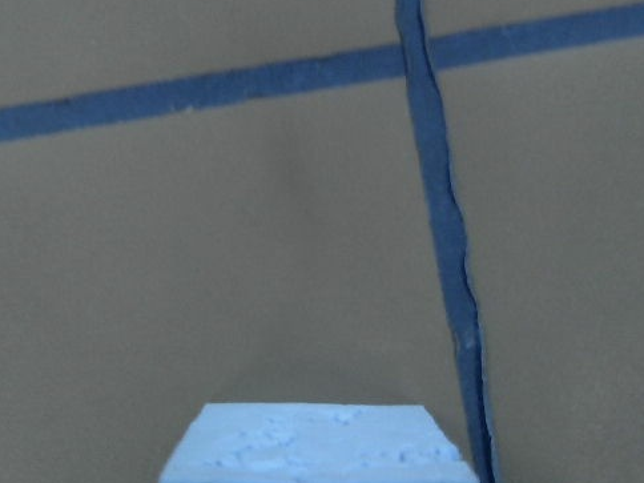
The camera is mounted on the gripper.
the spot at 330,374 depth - 0.175 metres.
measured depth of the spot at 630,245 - 0.175 metres.
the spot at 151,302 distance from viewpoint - 0.175 metres.
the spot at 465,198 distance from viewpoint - 0.174 metres.
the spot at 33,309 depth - 0.175 metres.
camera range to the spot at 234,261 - 0.175 metres.
